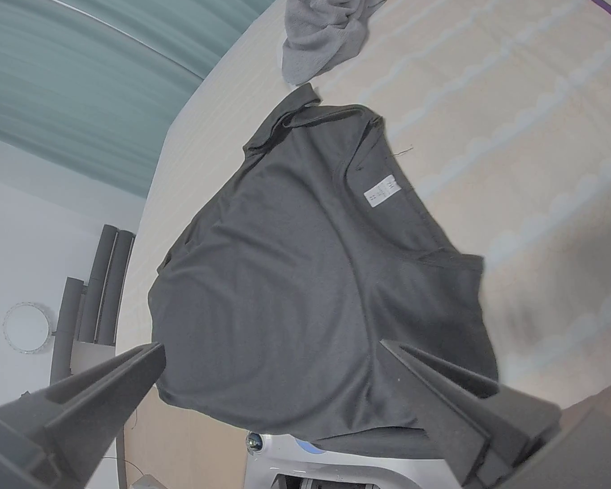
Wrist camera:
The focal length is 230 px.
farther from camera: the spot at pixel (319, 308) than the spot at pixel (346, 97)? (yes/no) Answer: no
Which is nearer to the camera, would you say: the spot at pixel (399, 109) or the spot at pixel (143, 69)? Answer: spot at pixel (399, 109)
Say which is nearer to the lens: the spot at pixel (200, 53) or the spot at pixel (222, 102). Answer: spot at pixel (222, 102)
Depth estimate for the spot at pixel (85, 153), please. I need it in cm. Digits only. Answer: 152.9
